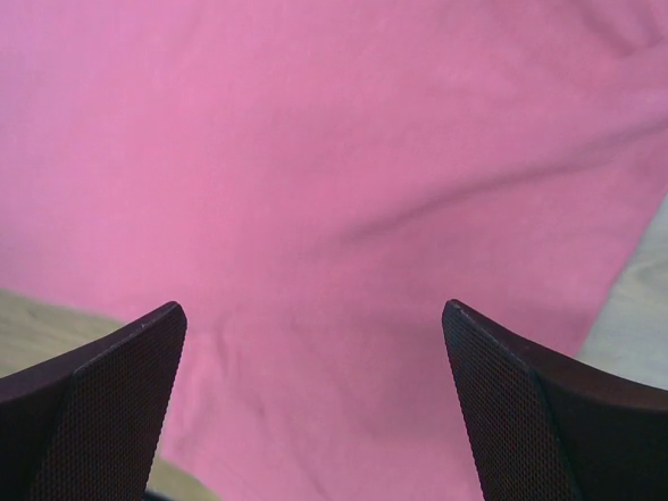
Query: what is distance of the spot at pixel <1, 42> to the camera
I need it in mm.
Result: 331
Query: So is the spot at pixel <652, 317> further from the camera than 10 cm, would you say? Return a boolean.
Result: true
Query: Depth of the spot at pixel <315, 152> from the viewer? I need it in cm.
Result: 24.2
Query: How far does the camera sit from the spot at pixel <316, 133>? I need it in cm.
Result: 24.1
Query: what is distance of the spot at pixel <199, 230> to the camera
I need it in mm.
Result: 275
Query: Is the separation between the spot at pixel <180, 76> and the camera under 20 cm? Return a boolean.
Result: false
